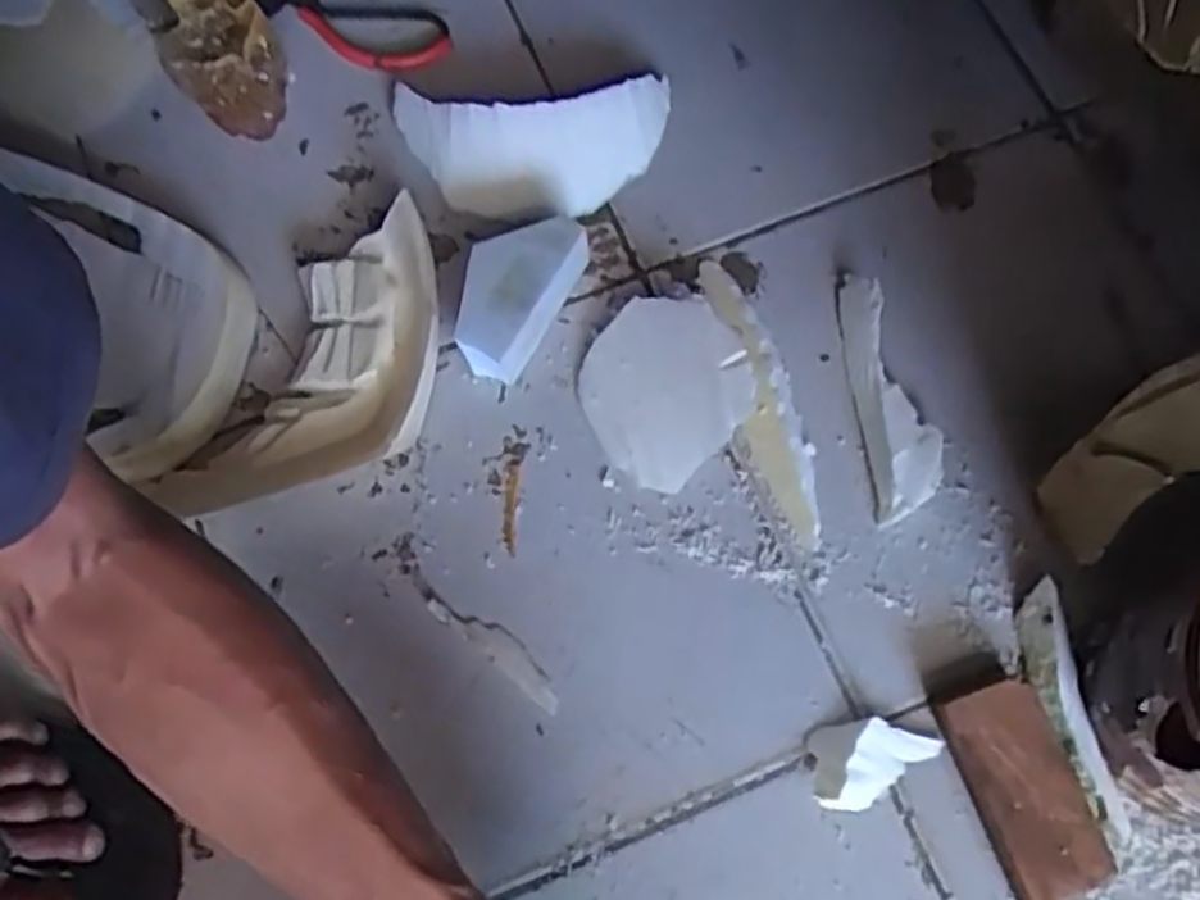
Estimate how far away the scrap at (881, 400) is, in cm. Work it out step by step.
Endpoints: (849, 273), (897, 522)
Physical size ≈ 14.9 cm
Apparent size = √((897 - 849)² + (522 - 273)²) = 254 px
Focal length ≈ 1020 px
Depth = focal length · physical size / apparent size = 1020 · 14.9 / 254 = 59.8 cm
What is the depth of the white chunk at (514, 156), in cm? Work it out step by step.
Endpoints: (393, 117), (670, 108)
Physical size ≈ 17.5 cm
Apparent size = √((670 - 393)² + (117 - 108)²) = 277 px
Depth = focal length · physical size / apparent size = 1020 · 17.5 / 277 = 64.4 cm
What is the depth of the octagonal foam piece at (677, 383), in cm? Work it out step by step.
Endpoints: (733, 331), (607, 458)
Physical size ≈ 10.5 cm
Apparent size = √((733 - 607)² + (458 - 331)²) = 179 px
Depth = focal length · physical size / apparent size = 1020 · 10.5 / 179 = 59.8 cm
